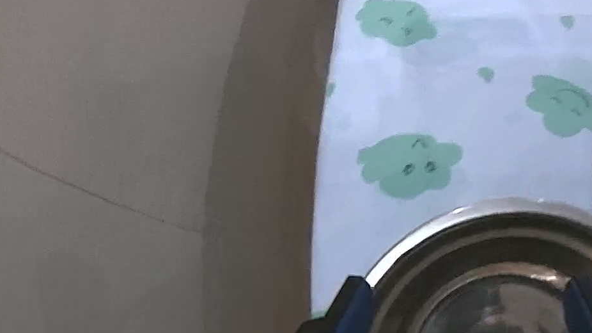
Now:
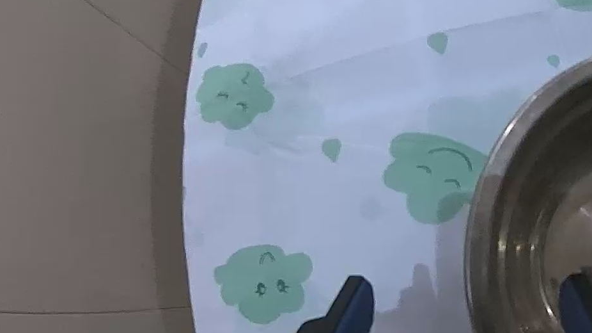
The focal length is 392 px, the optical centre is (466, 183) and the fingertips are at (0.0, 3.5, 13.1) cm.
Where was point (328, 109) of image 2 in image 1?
[483, 47]
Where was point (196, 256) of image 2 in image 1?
[339, 139]
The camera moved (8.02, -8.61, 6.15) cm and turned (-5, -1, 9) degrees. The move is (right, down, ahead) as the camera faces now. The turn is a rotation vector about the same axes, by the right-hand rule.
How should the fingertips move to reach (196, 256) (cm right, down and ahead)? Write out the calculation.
Same point in image 1: (339, 139)
Lens distortion: too large to triangulate
Depth ≈ 20.2 cm
Right of the camera ≈ -17.1 cm
Down from the camera ≈ 4.6 cm
Offset = (right, down, depth) − fingertips = (-17.1, 4.6, 20.2) − (0.0, 3.5, 13.1) = (-17.1, 1.1, 7.1) cm
Is that point where the fingertips would close? no
